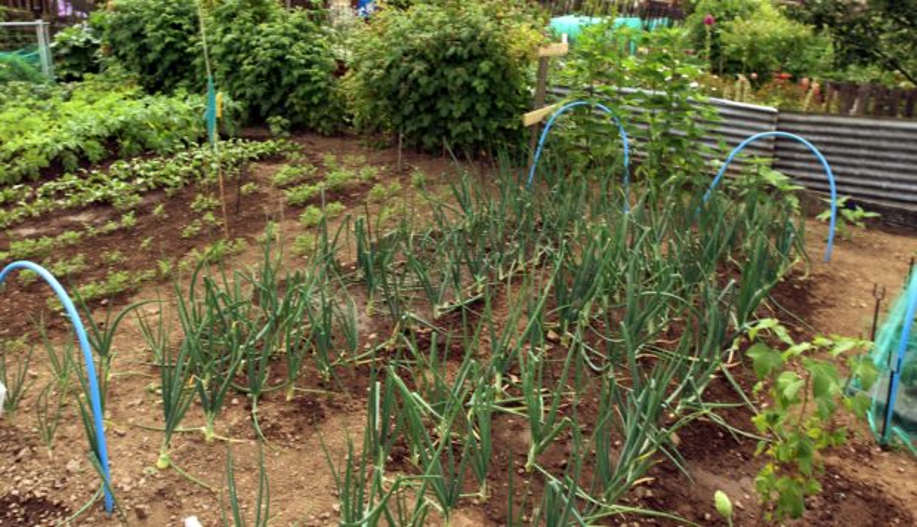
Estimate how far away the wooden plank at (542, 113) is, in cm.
484.8
